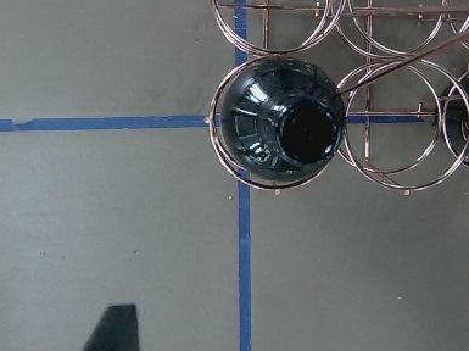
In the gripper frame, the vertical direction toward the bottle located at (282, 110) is up.
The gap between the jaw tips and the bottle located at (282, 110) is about 8.8cm.
